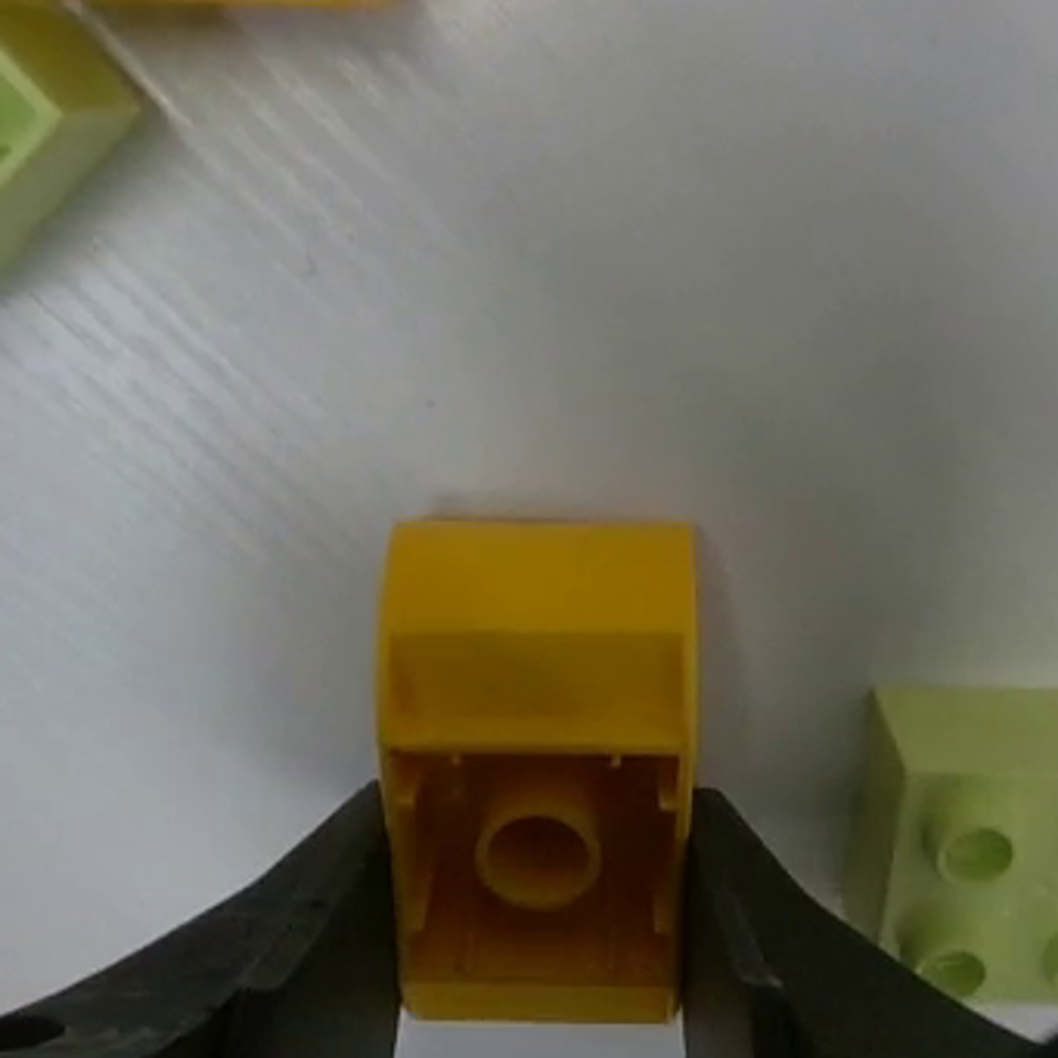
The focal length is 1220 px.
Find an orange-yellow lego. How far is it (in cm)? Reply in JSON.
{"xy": [535, 640], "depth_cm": 11.9}
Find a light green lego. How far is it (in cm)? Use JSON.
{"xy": [1050, 851], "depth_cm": 13.0}
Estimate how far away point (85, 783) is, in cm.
15.0
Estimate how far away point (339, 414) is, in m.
0.13
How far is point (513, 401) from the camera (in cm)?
12.8
